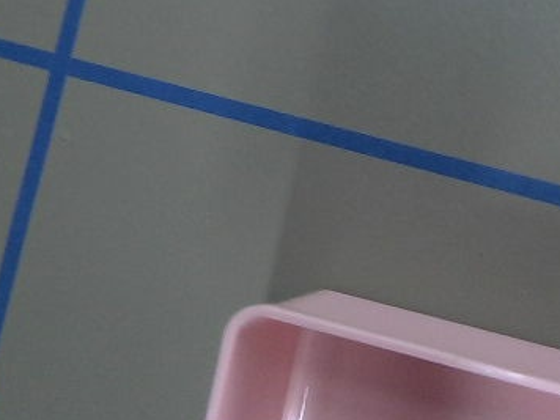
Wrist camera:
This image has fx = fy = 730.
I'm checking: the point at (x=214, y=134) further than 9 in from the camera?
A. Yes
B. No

A

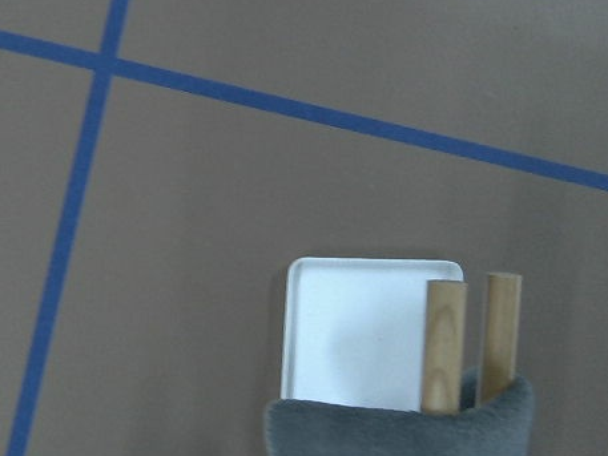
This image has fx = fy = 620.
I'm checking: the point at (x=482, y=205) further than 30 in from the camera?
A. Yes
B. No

B

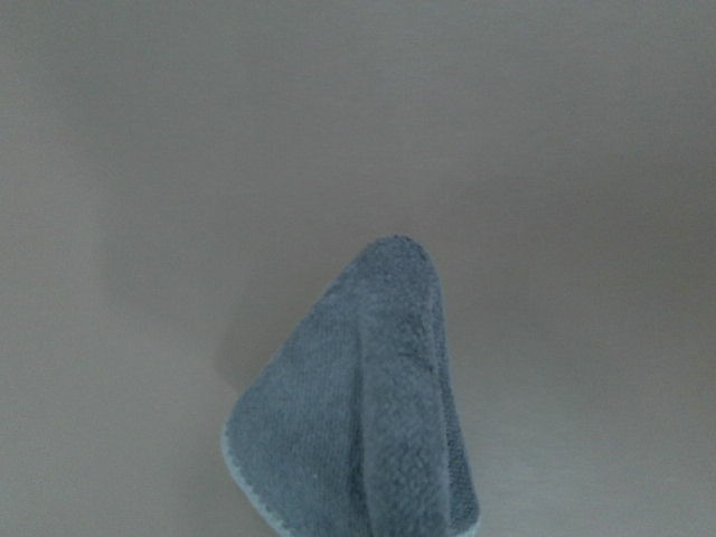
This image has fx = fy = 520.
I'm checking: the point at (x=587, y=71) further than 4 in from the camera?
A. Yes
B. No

A

